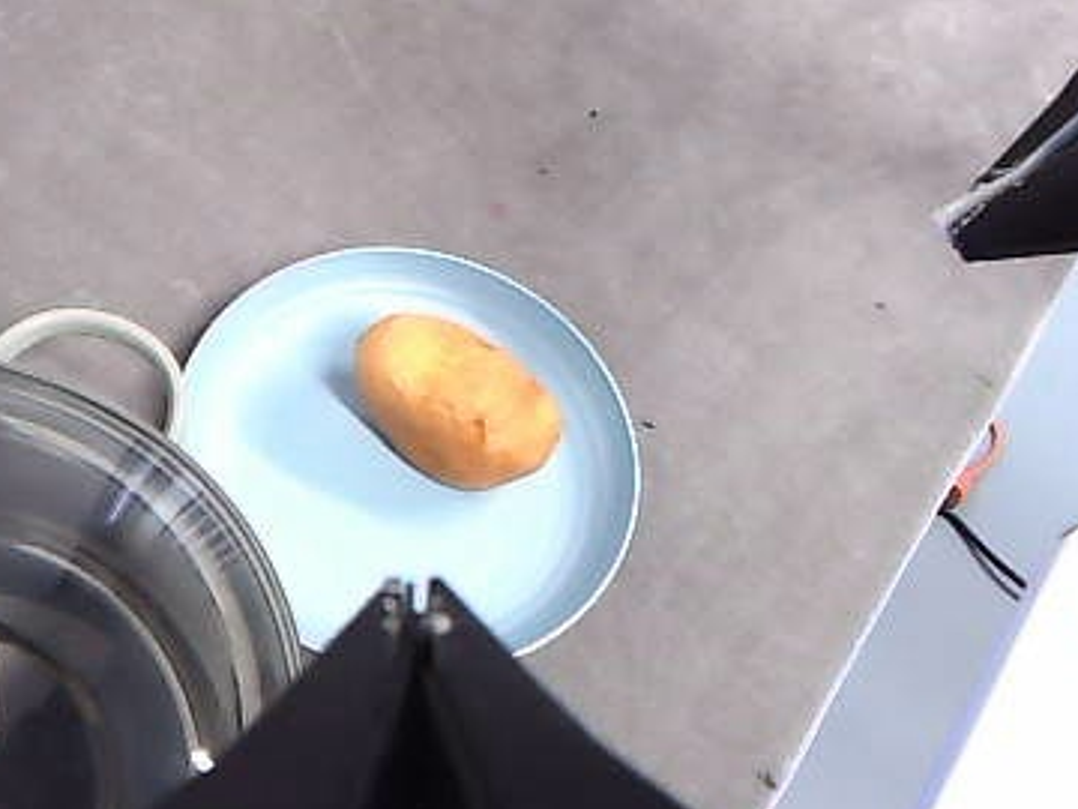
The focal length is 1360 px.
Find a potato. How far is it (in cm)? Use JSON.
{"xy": [462, 408], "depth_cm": 55.5}
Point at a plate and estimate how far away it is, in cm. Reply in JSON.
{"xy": [348, 519], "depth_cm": 57.8}
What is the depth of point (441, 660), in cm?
11.0
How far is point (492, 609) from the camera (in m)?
0.568
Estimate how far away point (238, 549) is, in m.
0.426
